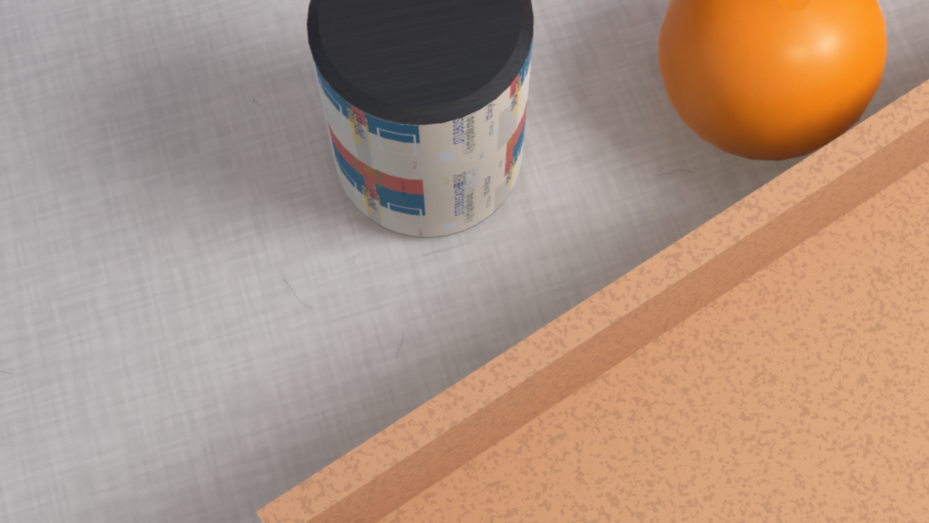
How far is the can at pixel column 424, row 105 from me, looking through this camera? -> 0.432 meters
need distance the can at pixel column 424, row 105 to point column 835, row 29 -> 0.154 meters
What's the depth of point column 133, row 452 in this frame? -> 0.506 meters
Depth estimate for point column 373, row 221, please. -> 0.537 meters
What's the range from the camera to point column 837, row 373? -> 0.513 meters
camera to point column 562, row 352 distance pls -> 0.441 meters
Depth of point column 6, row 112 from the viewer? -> 0.553 meters
